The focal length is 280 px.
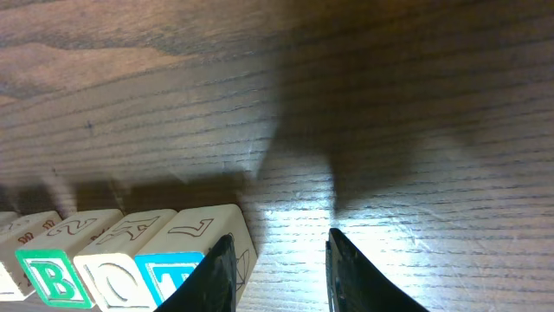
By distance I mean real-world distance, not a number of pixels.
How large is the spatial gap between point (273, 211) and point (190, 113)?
5.0 cm

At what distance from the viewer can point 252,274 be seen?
0.413ft

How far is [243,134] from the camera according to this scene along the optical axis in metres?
0.103

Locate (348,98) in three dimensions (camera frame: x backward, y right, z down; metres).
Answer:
(-0.090, 0.024, -0.018)

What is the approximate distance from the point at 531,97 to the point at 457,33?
2.7cm

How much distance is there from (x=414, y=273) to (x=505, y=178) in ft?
0.150

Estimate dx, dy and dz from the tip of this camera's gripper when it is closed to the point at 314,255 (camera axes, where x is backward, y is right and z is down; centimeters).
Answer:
(-1.9, 1.7, 0.6)

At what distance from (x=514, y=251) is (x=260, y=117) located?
96 millimetres

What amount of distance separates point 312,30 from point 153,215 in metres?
0.098

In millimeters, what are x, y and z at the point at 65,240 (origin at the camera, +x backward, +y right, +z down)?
(-113, -85, 35)

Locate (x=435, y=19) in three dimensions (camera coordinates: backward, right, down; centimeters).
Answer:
(-7.6, 4.4, -3.7)

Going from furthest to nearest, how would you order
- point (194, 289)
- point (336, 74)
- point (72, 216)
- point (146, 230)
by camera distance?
point (72, 216) → point (146, 230) → point (336, 74) → point (194, 289)

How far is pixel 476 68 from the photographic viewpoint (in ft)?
0.255

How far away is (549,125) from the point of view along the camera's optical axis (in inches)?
3.07

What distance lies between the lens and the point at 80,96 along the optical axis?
11.7cm

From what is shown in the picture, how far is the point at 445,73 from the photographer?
80 millimetres

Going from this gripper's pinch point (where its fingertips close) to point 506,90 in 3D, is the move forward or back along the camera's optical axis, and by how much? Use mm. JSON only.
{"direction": "back", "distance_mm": 17}

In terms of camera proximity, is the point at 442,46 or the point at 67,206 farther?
the point at 67,206

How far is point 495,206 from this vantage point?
89 millimetres

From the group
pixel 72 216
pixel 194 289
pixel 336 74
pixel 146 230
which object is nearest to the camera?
pixel 194 289

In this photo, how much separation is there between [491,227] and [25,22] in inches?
7.41

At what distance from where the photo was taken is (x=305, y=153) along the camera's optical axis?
0.100 meters

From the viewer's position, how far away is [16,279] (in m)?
0.125

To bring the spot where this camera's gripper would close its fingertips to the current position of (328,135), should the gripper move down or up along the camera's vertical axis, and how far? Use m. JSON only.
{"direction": "up", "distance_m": 0.041}

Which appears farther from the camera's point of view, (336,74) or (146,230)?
(146,230)

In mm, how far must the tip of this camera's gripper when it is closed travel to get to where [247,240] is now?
24

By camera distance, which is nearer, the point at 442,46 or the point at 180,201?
the point at 442,46
